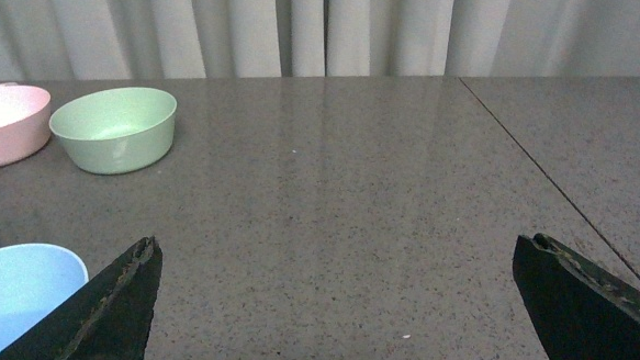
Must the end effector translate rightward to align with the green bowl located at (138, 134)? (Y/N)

N.

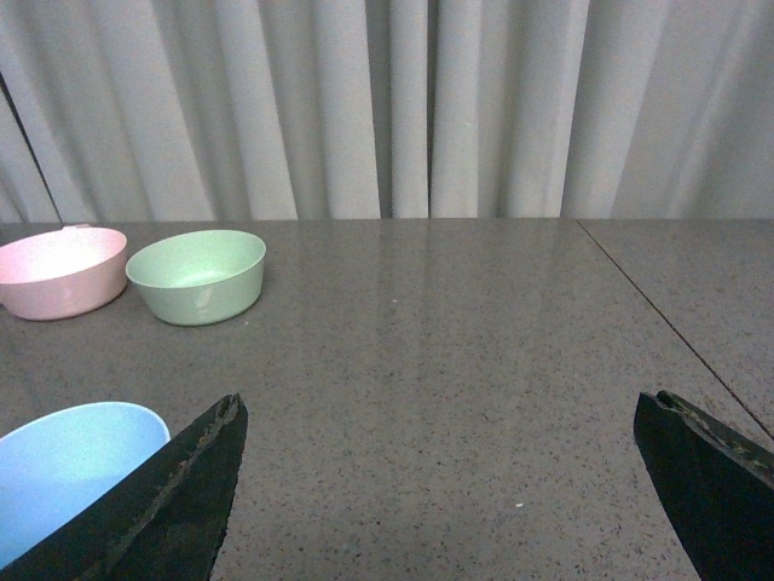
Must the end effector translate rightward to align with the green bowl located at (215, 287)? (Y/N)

N.

